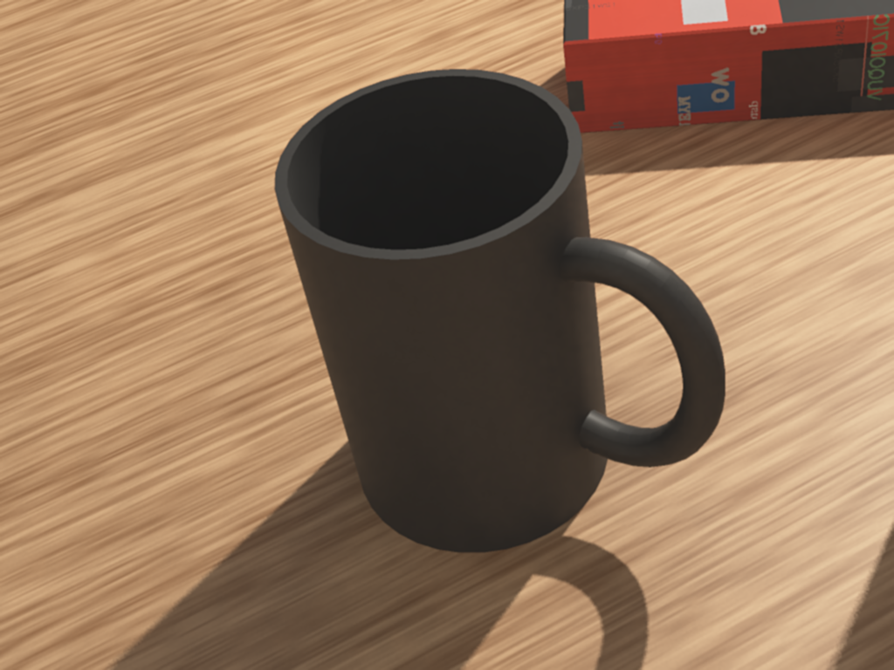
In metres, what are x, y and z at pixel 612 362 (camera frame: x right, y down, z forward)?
(0.049, 0.008, 0.390)

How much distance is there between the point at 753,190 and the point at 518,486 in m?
0.16

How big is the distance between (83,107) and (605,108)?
214 mm

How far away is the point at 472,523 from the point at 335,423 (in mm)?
67

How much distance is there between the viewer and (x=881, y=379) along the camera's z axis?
1.216ft

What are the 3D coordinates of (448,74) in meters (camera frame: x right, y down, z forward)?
(0.000, -0.064, 0.325)

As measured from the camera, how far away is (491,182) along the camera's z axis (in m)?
0.34

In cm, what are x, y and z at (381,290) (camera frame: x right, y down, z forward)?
(-1.4, -1.0, 28.5)

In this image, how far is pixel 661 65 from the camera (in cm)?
45.0

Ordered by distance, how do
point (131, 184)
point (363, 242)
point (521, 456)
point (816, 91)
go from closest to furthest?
point (521, 456), point (363, 242), point (816, 91), point (131, 184)

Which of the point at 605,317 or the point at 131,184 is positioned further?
the point at 131,184

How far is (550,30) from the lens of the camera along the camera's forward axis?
0.53m

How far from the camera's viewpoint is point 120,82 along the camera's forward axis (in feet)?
1.78

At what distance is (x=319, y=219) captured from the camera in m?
0.33

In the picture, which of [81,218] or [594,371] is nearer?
[594,371]

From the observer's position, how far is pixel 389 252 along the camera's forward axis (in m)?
0.28

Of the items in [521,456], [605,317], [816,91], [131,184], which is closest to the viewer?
[521,456]

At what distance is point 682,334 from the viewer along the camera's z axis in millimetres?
290

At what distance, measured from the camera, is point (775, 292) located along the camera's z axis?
40.1cm

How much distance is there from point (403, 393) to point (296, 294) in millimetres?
133

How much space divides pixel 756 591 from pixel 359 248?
13.3cm

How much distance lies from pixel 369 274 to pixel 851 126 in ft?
0.78
